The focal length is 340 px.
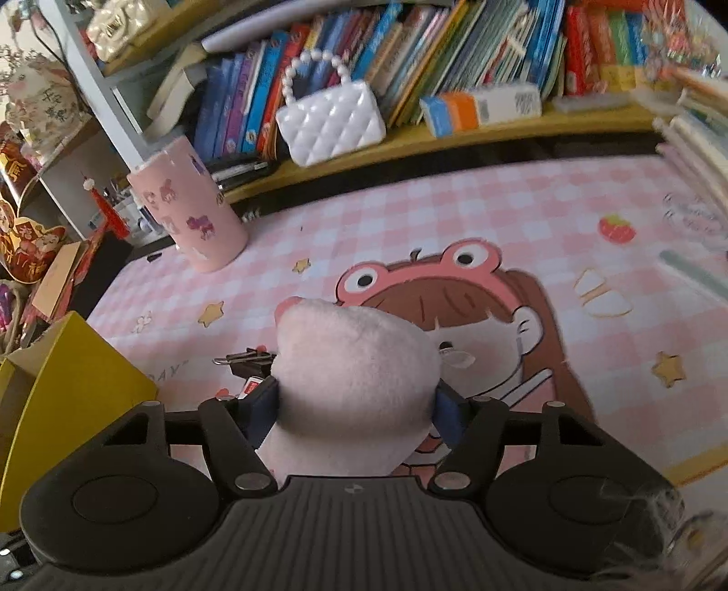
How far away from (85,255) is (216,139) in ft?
1.269

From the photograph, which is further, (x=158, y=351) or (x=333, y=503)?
(x=158, y=351)

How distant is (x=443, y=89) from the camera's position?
368mm

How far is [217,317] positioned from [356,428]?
27.2 centimetres

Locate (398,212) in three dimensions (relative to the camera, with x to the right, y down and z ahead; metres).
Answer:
(0.050, -0.097, 0.353)

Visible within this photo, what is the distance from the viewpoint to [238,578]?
33mm

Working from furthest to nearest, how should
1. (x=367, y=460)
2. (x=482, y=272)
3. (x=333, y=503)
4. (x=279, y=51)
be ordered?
(x=279, y=51)
(x=482, y=272)
(x=367, y=460)
(x=333, y=503)

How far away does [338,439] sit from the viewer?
0.113 metres

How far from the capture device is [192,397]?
27.5cm

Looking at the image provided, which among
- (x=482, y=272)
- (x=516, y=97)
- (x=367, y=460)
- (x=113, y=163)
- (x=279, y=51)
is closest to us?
(x=367, y=460)

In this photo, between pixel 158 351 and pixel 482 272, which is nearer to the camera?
pixel 482 272

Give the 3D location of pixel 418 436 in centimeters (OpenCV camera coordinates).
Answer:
(2.5, 5.1, 12.1)

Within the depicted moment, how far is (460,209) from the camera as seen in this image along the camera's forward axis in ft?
1.053

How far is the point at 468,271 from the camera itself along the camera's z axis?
0.263 m

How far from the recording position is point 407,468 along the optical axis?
0.174 m

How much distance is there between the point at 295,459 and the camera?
0.377 ft

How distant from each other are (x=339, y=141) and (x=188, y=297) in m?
0.272

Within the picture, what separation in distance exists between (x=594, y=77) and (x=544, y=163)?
0.194 m

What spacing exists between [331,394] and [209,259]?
0.341 m

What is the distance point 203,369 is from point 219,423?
24.3cm

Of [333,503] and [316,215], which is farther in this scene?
[316,215]

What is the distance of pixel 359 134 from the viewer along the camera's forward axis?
0.388m

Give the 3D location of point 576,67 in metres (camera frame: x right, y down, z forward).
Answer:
(0.302, -0.317, 0.299)
